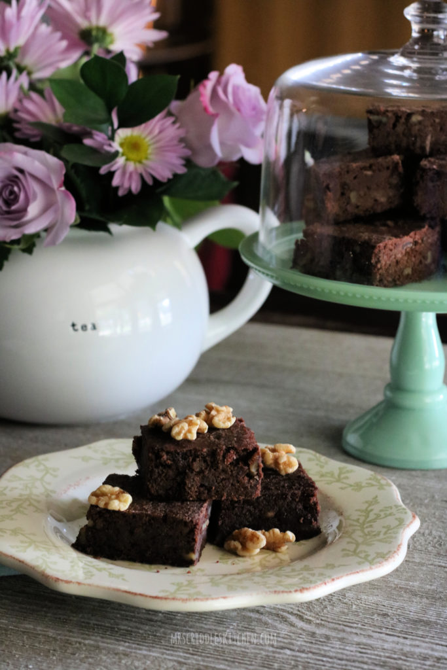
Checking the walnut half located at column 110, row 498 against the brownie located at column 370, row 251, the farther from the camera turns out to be the brownie.
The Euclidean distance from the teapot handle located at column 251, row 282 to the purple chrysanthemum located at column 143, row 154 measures 134 millimetres.
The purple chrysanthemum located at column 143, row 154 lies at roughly 758 millimetres from the camera.
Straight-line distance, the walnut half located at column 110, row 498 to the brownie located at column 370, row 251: 207 millimetres.
